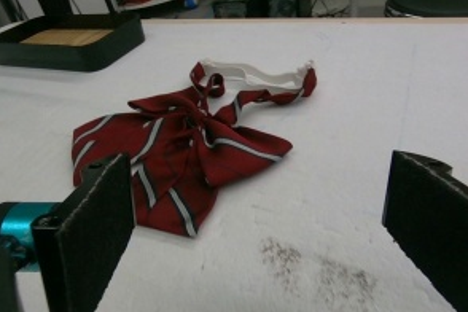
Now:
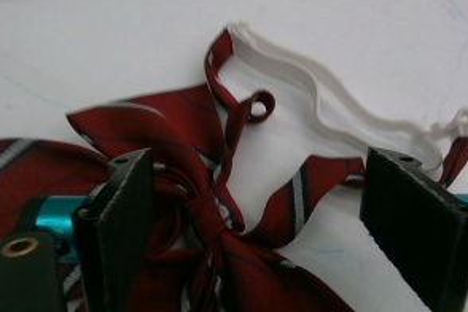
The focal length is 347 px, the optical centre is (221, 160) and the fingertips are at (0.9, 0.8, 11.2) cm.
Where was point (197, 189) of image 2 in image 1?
[189, 111]
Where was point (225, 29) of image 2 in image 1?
[198, 62]
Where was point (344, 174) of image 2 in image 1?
[254, 92]
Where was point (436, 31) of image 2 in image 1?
[313, 45]
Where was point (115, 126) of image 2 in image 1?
[151, 102]
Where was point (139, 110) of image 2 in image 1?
[162, 96]
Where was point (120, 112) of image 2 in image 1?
[152, 98]
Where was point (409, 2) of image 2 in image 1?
[298, 37]
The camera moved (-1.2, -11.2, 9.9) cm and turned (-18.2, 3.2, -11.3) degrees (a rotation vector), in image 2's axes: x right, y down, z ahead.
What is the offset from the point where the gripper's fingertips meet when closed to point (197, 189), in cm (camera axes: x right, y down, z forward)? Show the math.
In image 1: (189, 111)
Lens distortion: small
Corrected for the turn = (189, 111) rotated by (18.2, -3.2, 11.3) degrees = (188, -19)
Shift in y = -19 − 189 = -208 px
Pixels from centre = -19 − 160 = -179 px
Depth = (focal length × move down − pixels from centre × move ahead) / shift = (347 × (-11.2) − (-179) × 9.9) / (-208) = (-3886.4 − (-1772.1)) / (-208) = -2114.3 / (-208) = 10.2 cm
Right of the camera = (x − centre x) × depth / focal length = (197 − 221) × 10.2 / 347 = -0.7 cm
Down from the camera = (y − centre y) × depth / focal length = (189 − 160) × 10.2 / 347 = 0.9 cm
Offset = (right, down, depth) − fingertips = (-0.7, 0.9, 10.2) − (0.9, 0.8, 11.2) = (-1.6, 0.1, -1.0) cm
Between the fingers? yes
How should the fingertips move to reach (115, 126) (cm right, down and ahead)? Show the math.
In image 1: (151, 102)
Lens distortion: small
Corrected for the turn = (151, 102) rotated by (18.2, -3.2, 11.3) degrees = (147, -40)
Shift in y = -40 − 126 = -166 px
Pixels from centre = -40 − 160 = -200 px
Depth = (focal length × move down − pixels from centre × move ahead) / shift = (347 × (-11.2) − (-200) × 9.9) / (-166) = (-3886.4 − (-1980)) / (-166) = -1906.4 / (-166) = 11.5 cm
Right of the camera = (x − centre x) × depth / focal length = (115 − 221) × 11.5 / 347 = -3.5 cm
Down from the camera = (y − centre y) × depth / focal length = (126 − 160) × 11.5 / 347 = -1.1 cm
Offset = (right, down, depth) − fingertips = (-3.5, -1.1, 11.5) − (0.9, 0.8, 11.2) = (-4.4, -1.9, 0.3) cm
Between the fingers? maybe
